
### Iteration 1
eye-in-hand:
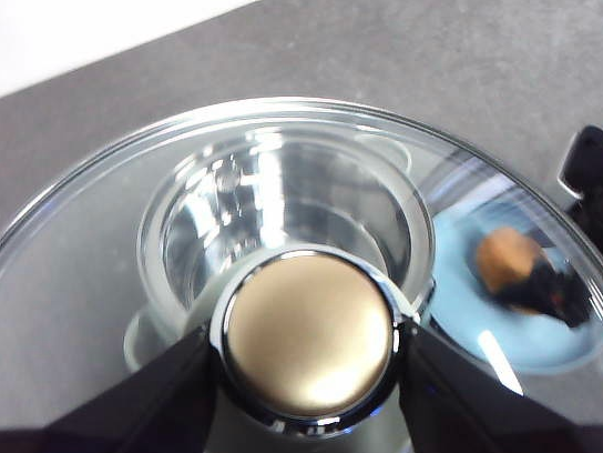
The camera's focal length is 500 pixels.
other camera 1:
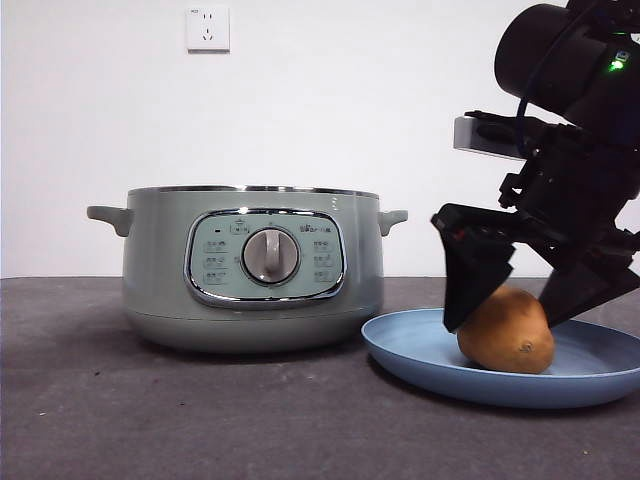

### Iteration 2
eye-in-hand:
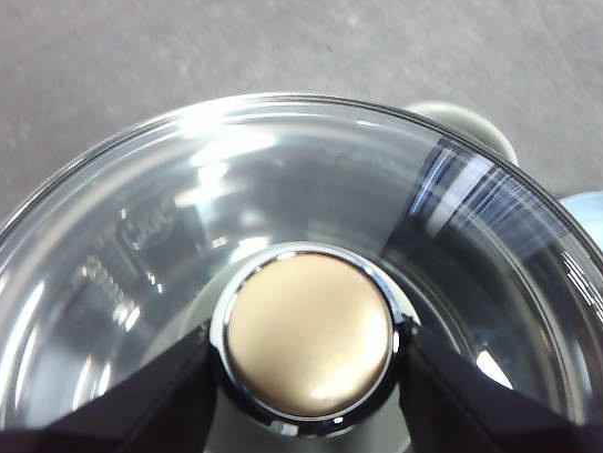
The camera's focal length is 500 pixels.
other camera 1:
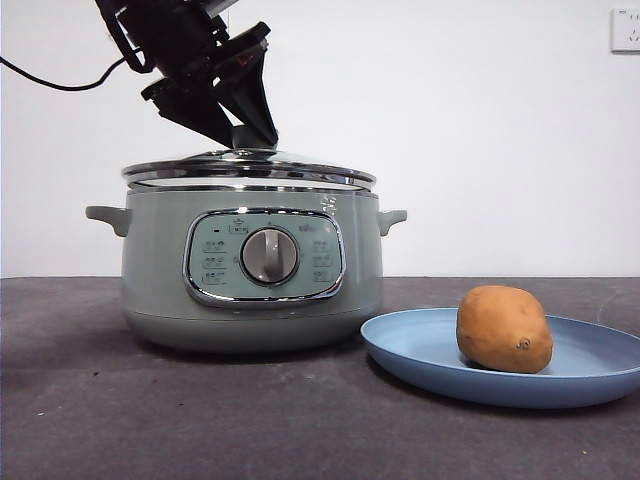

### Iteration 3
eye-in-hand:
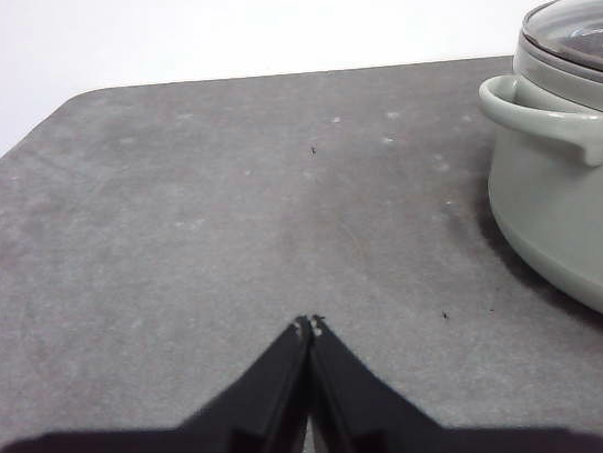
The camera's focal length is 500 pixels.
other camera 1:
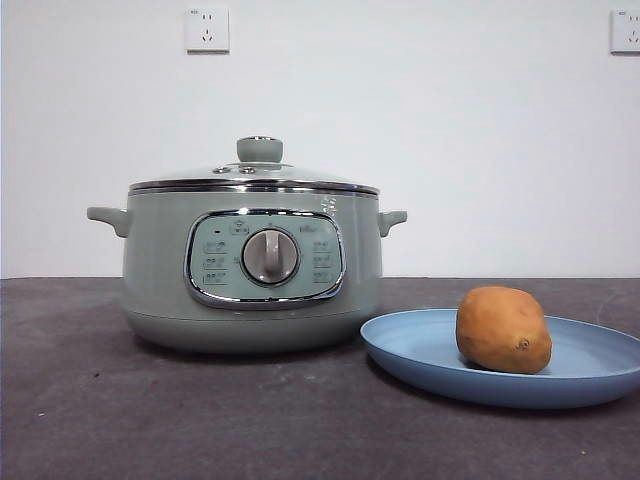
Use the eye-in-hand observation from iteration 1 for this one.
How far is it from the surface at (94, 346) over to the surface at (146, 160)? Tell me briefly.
Estimated: 14.5 inches.
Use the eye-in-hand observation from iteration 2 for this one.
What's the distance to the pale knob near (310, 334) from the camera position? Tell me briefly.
Around 4.2 inches.
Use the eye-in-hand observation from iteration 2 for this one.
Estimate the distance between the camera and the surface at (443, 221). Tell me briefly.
Its depth is about 8.6 inches.
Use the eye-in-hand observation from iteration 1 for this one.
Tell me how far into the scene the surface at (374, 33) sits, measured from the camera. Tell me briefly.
That's 31.5 inches.
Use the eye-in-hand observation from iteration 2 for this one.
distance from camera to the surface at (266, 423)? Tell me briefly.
The depth is 4.0 inches.
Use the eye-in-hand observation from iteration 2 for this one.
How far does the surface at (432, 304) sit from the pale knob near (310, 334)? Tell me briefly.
Roughly 5.3 inches in a straight line.
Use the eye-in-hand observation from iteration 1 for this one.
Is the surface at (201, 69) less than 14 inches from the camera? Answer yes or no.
No.
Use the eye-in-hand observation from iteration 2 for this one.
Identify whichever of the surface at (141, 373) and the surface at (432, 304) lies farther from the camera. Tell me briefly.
The surface at (432, 304) is farther.
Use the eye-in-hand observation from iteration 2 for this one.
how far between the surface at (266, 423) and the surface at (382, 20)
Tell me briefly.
16.8 inches or so.
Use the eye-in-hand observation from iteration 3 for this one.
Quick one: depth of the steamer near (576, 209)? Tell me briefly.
Estimated at 9.9 inches.
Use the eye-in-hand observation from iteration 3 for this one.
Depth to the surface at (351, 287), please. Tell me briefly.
It's 13.0 inches away.
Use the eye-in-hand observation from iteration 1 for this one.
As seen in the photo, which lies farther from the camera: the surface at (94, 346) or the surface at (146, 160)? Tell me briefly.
The surface at (94, 346).
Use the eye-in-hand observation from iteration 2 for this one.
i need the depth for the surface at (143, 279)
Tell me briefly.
Estimated at 8.7 inches.
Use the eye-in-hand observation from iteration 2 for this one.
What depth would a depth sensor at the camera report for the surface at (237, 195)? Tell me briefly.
It's 9.0 inches away.
